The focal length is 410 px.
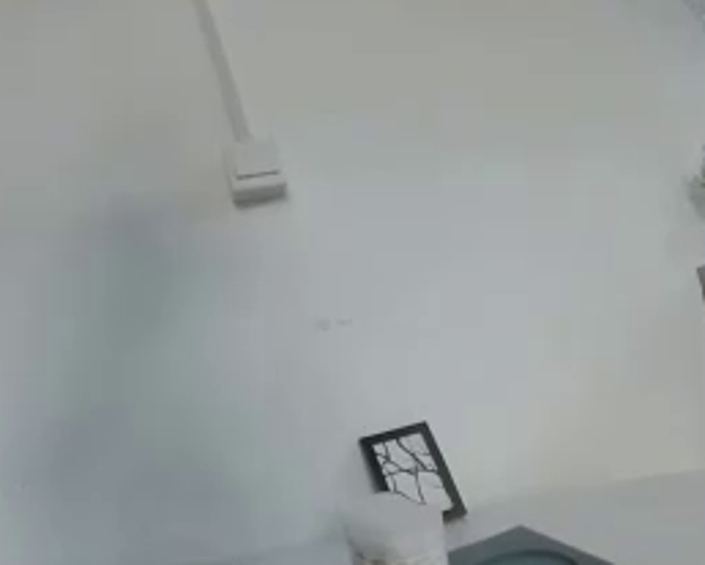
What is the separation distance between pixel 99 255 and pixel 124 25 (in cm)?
49.2

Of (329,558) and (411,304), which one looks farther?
(411,304)

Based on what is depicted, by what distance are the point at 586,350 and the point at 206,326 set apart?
66.9 centimetres

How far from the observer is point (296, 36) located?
772 millimetres

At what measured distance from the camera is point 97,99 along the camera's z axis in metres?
0.630

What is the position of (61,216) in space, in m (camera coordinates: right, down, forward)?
(-0.449, -0.125, 0.556)

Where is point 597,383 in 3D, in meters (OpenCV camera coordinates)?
(0.458, 0.166, 0.744)

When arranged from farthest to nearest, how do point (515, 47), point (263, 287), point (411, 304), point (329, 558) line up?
1. point (515, 47)
2. point (411, 304)
3. point (263, 287)
4. point (329, 558)

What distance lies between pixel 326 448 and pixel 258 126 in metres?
0.535

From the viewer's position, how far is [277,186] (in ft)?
2.082

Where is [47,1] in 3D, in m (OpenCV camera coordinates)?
(-0.585, -0.647, 0.671)

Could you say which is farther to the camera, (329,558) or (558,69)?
(558,69)

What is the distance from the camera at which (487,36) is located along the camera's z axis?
916 mm

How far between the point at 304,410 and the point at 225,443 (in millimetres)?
126

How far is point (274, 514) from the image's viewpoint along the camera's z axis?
52.7 centimetres

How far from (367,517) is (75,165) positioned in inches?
26.76

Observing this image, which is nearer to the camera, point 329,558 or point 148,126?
point 329,558

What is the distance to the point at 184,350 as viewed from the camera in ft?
1.817

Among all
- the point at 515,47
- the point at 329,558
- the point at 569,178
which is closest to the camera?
the point at 329,558

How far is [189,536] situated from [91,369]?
0.289 meters

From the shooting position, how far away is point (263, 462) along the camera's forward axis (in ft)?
1.781

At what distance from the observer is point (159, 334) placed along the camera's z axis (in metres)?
0.550

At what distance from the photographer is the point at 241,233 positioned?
2.060 feet
